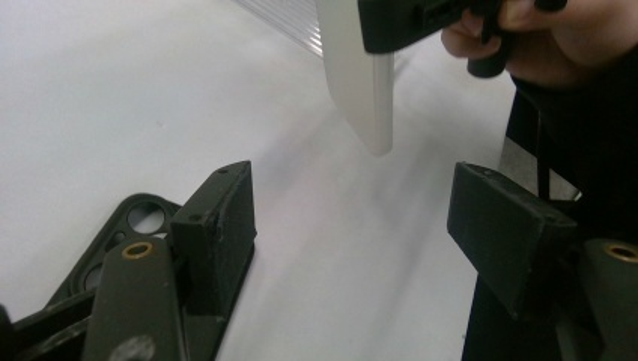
<question>Find the distance between the spot at pixel <217, 269> and the camera.</question>
<answer>7.3 centimetres</answer>
<question>distance camera the spot at pixel <342, 330></question>
<answer>18.9 centimetres</answer>
<question>How far off is the spot at pixel <584, 285> from whoever took this picture?</question>
<answer>6.3 centimetres</answer>
